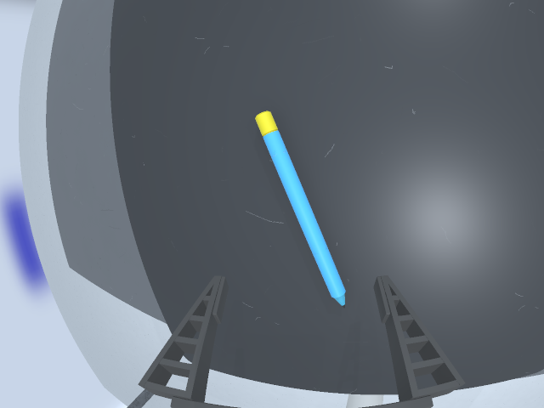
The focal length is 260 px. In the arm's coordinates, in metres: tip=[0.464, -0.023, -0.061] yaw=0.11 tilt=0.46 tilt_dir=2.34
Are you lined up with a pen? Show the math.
Pen: pixel (301, 205)
Going straight down, the gripper lands at: (316, 255)
Error right in the image ≈ -0.008 m
Error up in the image ≈ 0.038 m
Image right, in the arm's axes = (cos(yaw), sin(yaw)) = (cos(0.11), sin(0.11)) = (0.994, 0.110)
Image up, in the arm's axes = (-sin(yaw), cos(yaw)) = (-0.110, 0.994)
Move = error right × image right + error up × image up = -0.008 × (0.994, 0.110) + 0.038 × (-0.110, 0.994) = (-0.012, 0.037) m
New position = tip + move = (0.464, -0.023) + (-0.012, 0.037) = (0.452, 0.014) m
Distance to move = √((-0.012)² + 0.037²) = 0.039 m
Lined up (within 0.02 m)? 0.039 ≥ 0.02, so no
